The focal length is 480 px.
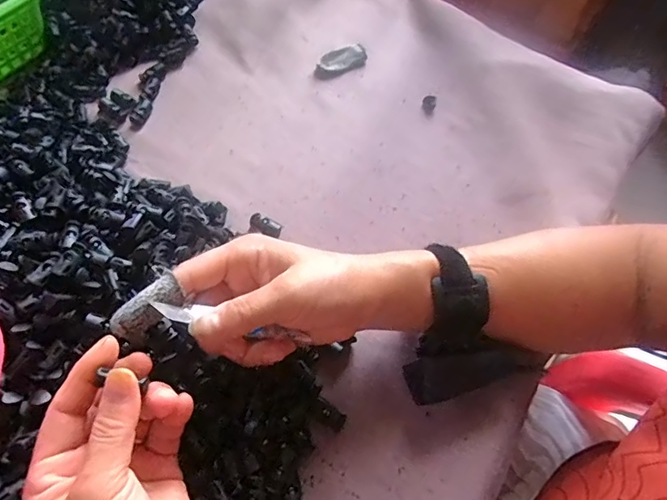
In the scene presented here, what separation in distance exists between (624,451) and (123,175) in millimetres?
412

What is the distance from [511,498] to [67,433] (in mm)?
329

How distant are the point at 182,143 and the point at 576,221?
37.0 cm

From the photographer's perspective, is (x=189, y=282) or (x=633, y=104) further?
(x=633, y=104)

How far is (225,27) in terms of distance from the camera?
0.526 m

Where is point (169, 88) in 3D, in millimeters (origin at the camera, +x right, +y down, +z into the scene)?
(-169, -166, 483)

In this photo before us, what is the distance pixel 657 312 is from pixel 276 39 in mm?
436

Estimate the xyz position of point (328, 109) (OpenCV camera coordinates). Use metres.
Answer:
(-0.006, -0.143, 0.489)

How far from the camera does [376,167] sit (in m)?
0.458

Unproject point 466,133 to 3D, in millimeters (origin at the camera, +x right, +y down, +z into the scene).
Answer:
(129, -114, 477)

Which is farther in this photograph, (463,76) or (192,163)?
(463,76)

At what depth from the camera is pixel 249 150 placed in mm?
452

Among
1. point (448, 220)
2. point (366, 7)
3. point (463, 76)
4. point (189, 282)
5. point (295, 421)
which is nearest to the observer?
point (189, 282)

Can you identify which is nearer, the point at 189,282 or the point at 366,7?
the point at 189,282

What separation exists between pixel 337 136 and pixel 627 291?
0.897 ft

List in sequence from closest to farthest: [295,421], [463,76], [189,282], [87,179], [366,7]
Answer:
[189,282] < [295,421] < [87,179] < [463,76] < [366,7]

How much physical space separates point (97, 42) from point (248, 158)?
0.695ft

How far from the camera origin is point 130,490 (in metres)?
0.220

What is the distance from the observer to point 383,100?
503 mm

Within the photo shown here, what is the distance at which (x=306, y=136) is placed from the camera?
46.5cm

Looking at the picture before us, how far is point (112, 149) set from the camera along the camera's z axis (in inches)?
16.86

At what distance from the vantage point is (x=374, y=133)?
0.475 m

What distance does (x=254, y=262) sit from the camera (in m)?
0.286
